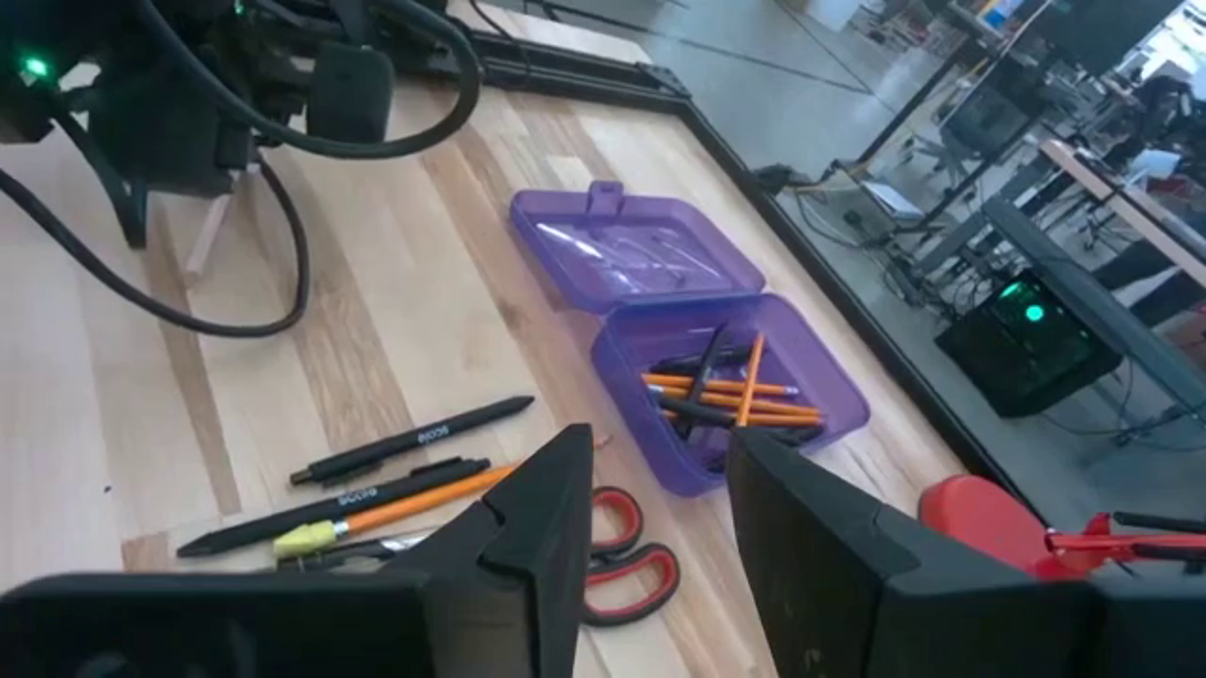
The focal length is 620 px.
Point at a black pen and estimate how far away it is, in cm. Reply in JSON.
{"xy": [349, 464], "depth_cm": 30.3}
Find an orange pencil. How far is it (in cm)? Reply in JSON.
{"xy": [760, 341], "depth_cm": 52.4}
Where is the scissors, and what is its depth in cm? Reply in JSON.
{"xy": [617, 556], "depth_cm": 34.6}
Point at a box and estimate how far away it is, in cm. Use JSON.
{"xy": [643, 264], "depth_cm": 54.0}
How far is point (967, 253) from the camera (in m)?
3.011
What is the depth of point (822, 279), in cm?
67.9
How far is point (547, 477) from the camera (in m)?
0.083
